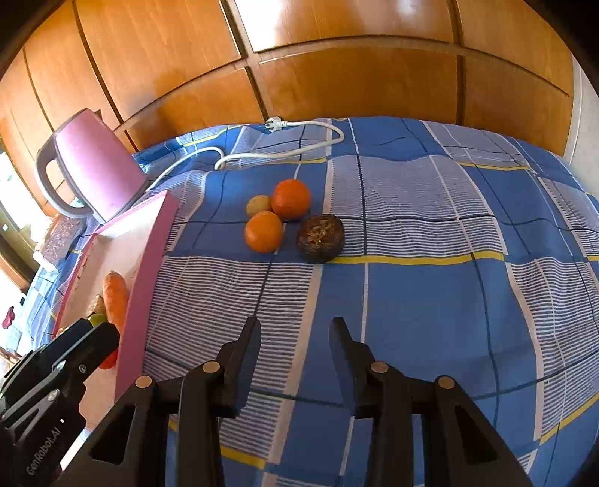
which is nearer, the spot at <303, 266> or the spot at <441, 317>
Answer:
Depth-wise, of the spot at <303, 266> and the spot at <441, 317>, the nearer is the spot at <441, 317>.
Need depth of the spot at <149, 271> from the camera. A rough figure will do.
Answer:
From the look of it, the spot at <149, 271> is 196 mm from the camera.
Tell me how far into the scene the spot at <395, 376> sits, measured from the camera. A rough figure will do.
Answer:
The camera sees the spot at <395, 376> at a depth of 68 mm.
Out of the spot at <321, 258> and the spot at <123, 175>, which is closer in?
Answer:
Of the spot at <321, 258> and the spot at <123, 175>, the lower depth value goes to the spot at <321, 258>.
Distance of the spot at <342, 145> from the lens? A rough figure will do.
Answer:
Measured from the camera, the spot at <342, 145> is 278 mm away.
